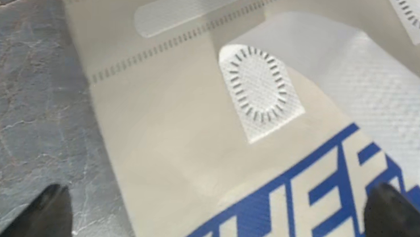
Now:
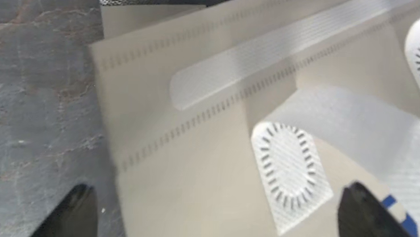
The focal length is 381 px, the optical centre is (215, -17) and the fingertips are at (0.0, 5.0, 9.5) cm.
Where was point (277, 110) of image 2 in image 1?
[240, 36]
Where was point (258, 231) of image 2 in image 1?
[228, 139]
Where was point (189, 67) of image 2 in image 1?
[154, 2]
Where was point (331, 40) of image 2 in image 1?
out of view
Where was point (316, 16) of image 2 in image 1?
out of view
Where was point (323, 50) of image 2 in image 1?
out of view
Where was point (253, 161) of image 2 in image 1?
[222, 82]
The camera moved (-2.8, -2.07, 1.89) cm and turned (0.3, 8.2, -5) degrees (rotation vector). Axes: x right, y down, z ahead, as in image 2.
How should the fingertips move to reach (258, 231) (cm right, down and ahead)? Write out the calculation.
In image 1: (228, 139)
Lens distortion: small
Corrected for the turn = (228, 139) rotated by (-0.3, -8.2, 5) degrees = (159, 141)
Disparity in x = 159 - 258 = -99 px
Pixels from centre = 159 - 215 = -56 px
Depth = (focal length × move right - pixels from centre × move ahead) / disparity = (381 × (-2.8) - (-56) × 1.89) / (-99) = (-1066.8 - (-105.84)) / (-99) = -960.96 / (-99) = 9.7 cm
Right of the camera ≈ 1.1 cm
Down from the camera ≈ 5.9 cm
Offset = (right, down, depth) - fingertips = (1.1, 5.9, 9.7) - (0.0, 5.0, 9.5) = (1.1, 0.9, 0.2) cm
Between the fingers? yes
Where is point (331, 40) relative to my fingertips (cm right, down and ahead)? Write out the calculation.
In image 1: out of view, so can't triangulate
Depth ≈ 14.0 cm
Right of the camera = (x - centre x) × depth / focal length = (331 - 215) × 14.0 / 381 = 4.3 cm
Down from the camera = (y - centre y) × depth / focal length = (40 - (-17)) × 14.0 / 381 = 2.1 cm
Offset = (right, down, depth) - fingertips = (4.3, 2.1, 14.0) - (0.0, 5.0, 9.5) = (4.3, -2.9, 4.5) cm
Between the fingers? no
